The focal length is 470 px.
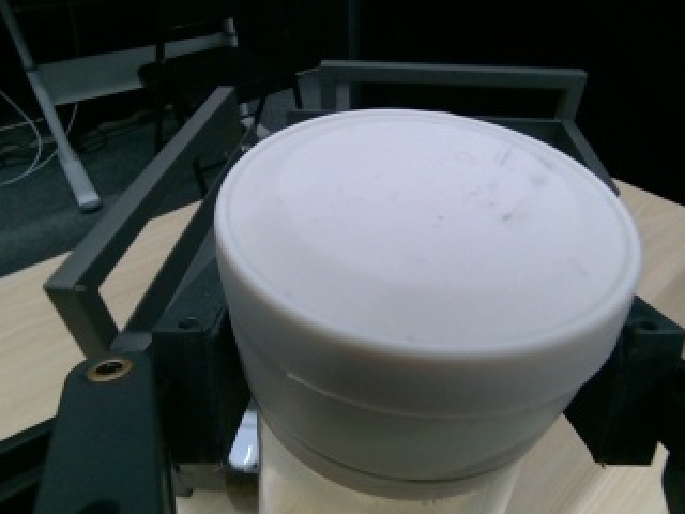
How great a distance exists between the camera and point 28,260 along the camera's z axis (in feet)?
5.059

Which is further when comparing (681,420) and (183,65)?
(183,65)

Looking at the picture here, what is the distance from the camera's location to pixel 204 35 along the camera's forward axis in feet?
6.548

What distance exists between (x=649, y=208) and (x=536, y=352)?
531mm

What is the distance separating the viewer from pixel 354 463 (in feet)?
0.214

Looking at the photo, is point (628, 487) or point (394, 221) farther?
point (628, 487)

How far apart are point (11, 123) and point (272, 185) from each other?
8.201 ft

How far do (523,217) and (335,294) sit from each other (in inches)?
1.20

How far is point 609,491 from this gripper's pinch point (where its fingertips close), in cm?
24.5

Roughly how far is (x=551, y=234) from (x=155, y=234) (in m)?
0.460

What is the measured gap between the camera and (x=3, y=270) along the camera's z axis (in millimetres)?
1497

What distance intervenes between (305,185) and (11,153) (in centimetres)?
244.4

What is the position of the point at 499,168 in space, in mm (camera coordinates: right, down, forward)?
(25, -14, 74)

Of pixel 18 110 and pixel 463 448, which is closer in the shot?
pixel 463 448

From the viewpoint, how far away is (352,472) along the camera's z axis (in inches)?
2.66

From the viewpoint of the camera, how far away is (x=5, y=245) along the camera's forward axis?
1603 millimetres

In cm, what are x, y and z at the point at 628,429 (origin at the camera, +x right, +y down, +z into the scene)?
(4.6, 2.8, 7.3)

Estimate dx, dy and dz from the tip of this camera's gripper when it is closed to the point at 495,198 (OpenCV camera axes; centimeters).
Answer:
(1.0, -1.6, -4.5)

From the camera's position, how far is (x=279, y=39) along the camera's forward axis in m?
1.775

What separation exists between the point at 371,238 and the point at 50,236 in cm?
188.0

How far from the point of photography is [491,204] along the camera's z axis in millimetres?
68

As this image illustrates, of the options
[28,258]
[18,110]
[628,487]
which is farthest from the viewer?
[18,110]

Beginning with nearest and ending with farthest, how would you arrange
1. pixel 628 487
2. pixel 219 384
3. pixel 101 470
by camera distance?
pixel 101 470 < pixel 219 384 < pixel 628 487

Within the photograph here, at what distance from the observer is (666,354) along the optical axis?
6.9 centimetres

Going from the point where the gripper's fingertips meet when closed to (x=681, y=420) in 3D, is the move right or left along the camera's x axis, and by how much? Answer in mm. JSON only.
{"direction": "right", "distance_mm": 37}

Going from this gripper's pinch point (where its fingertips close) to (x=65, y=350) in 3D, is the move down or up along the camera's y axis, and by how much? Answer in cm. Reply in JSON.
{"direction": "down", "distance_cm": 6.1}

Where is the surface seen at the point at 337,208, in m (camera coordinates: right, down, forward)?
(-0.001, -0.007, 0.066)
